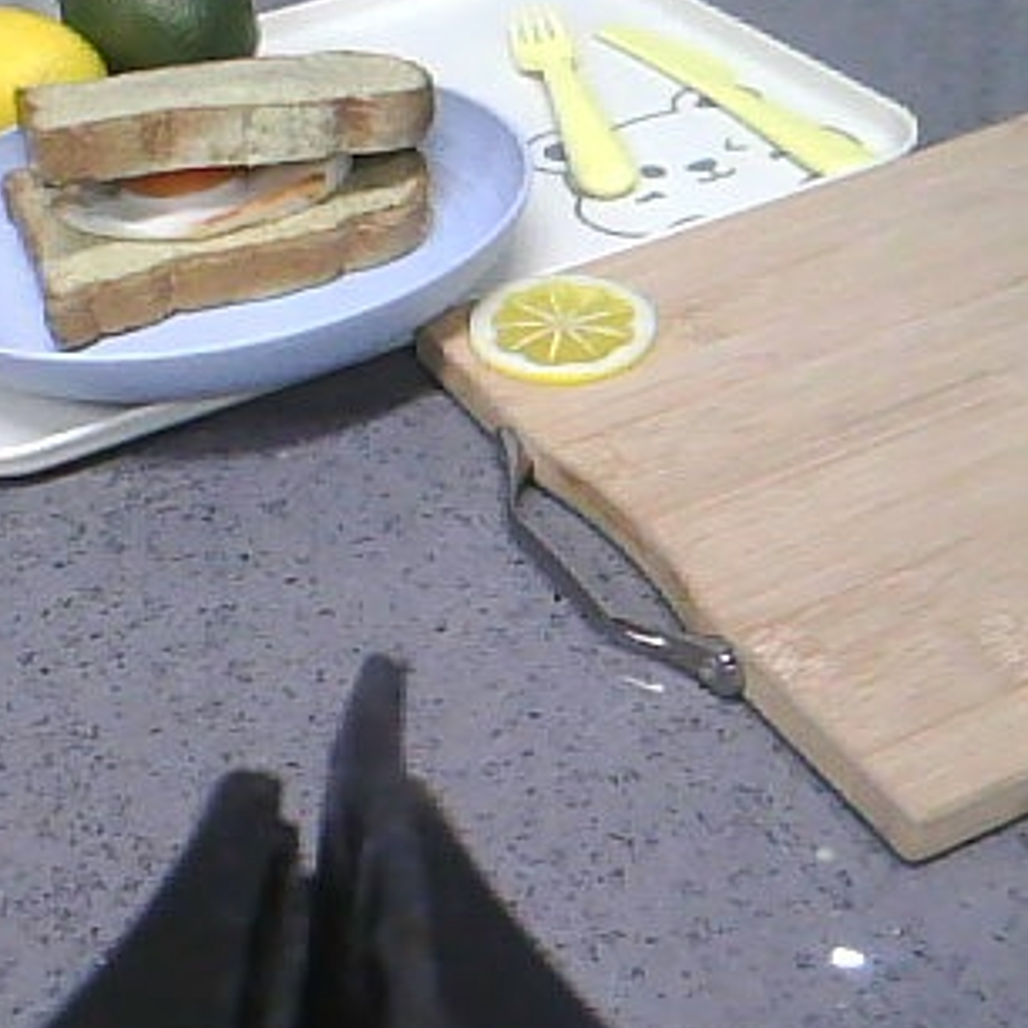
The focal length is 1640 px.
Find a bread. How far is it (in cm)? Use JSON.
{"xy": [102, 283], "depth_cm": 52.2}
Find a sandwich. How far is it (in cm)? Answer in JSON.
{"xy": [250, 176], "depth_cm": 54.5}
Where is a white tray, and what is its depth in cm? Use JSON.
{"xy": [445, 15], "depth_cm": 74.5}
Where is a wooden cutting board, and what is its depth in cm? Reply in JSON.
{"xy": [1012, 428], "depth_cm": 45.0}
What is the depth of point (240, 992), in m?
0.088
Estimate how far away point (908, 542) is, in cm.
41.9
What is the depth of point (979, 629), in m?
0.392
